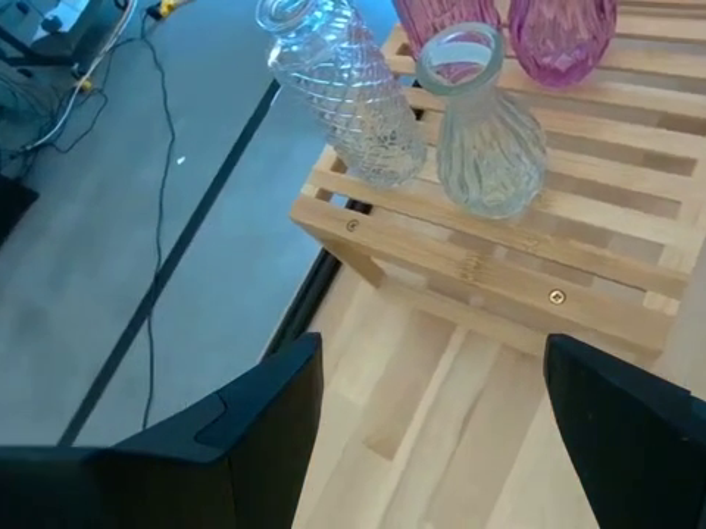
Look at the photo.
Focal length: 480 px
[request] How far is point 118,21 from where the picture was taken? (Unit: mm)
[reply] 2775 mm
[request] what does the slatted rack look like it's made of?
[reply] light wood, maybe bamboo
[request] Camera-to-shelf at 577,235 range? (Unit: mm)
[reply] 264 mm
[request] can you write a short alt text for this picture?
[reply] clear and pink glass vases stand on a slatted rack, with a gripper's dark fingers in the foreground.
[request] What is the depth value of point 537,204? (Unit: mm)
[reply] 272 mm
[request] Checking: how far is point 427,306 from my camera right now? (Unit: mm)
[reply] 457 mm
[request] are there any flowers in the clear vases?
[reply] no, they're empty
